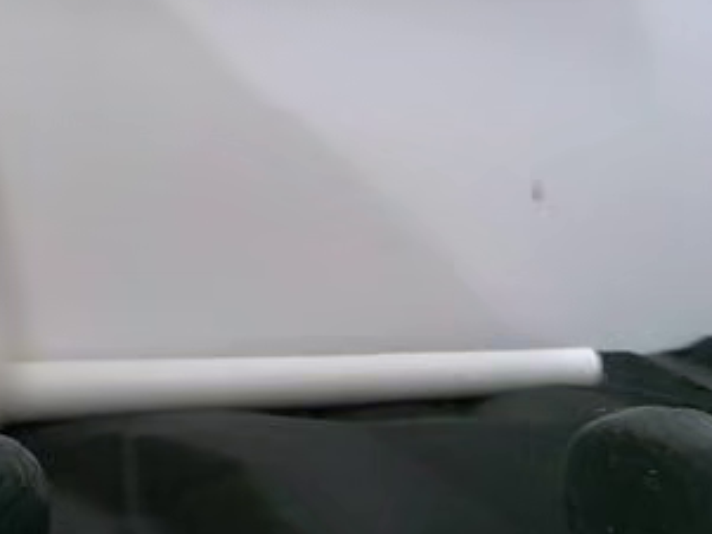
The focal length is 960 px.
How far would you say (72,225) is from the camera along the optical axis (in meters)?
0.579

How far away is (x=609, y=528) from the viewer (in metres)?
0.098

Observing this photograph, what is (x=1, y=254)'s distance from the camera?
1.888 feet

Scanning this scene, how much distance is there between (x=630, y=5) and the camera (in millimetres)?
652

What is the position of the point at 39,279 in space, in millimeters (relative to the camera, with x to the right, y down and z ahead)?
(-195, 7, 577)

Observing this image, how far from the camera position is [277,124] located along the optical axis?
61.5 centimetres

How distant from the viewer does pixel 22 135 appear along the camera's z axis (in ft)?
1.854

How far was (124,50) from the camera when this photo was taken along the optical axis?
1.892 feet

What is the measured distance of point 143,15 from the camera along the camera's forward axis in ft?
1.891

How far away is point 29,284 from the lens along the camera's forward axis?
577 mm
